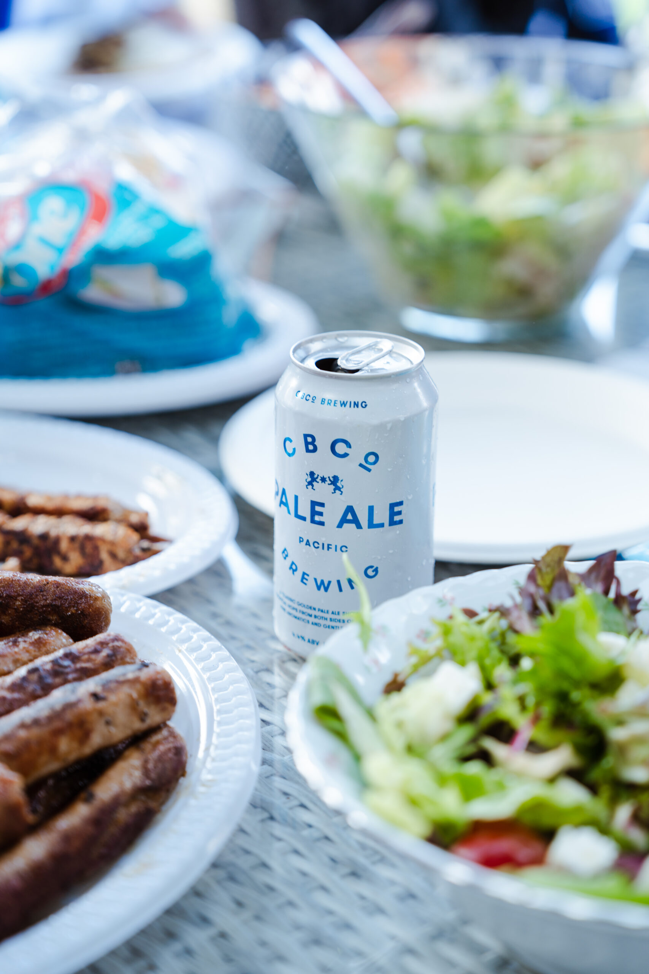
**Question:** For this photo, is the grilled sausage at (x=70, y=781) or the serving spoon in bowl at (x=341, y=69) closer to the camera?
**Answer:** the grilled sausage

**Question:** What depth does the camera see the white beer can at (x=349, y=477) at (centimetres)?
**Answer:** approximately 58.3 centimetres

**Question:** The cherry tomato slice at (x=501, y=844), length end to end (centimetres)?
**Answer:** approximately 3.0 centimetres

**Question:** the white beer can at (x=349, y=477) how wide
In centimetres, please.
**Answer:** approximately 6.5 centimetres

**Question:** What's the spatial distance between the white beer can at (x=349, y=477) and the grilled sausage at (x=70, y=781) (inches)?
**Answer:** approximately 6.4 inches

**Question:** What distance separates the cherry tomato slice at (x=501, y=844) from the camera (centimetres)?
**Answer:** approximately 46.4 centimetres

